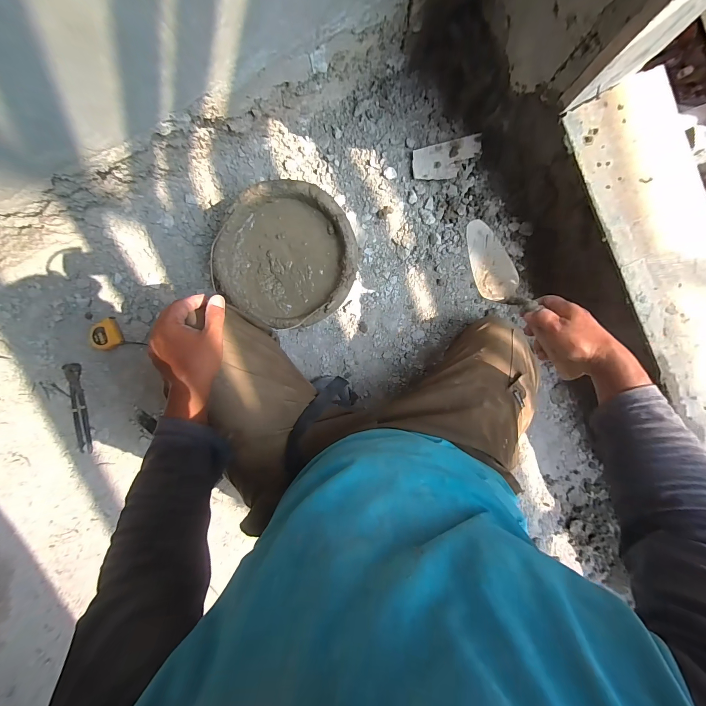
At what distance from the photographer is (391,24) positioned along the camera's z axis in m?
0.521

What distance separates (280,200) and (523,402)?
54.8 centimetres

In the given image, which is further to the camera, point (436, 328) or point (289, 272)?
point (436, 328)

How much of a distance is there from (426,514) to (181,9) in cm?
59.0

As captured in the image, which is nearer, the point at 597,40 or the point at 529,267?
the point at 597,40

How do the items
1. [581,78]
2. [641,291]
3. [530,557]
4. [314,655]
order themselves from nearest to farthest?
1. [314,655]
2. [530,557]
3. [581,78]
4. [641,291]

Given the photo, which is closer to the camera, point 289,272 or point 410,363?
point 289,272

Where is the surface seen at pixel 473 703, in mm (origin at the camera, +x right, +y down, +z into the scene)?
(59, 171, 153)

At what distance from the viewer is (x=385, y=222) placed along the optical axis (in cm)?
67.5

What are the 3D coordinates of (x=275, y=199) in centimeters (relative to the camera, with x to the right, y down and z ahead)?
(-13.7, -27.1, 55.1)

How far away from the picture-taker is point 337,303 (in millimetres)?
557

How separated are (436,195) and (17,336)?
3.323 ft

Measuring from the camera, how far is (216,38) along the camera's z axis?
39.3 centimetres

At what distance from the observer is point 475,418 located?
492 millimetres

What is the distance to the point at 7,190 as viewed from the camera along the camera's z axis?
453 mm

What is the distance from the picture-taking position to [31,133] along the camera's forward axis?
39.8 cm

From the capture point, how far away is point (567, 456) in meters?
0.769

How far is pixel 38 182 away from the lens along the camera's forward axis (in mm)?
480

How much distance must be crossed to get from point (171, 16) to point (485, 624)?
2.067 ft

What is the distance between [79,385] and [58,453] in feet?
0.682

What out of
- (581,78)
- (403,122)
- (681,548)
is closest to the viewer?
(681,548)

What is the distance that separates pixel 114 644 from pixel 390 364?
0.603 meters

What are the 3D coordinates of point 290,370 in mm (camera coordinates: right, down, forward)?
(-97, 27, 486)
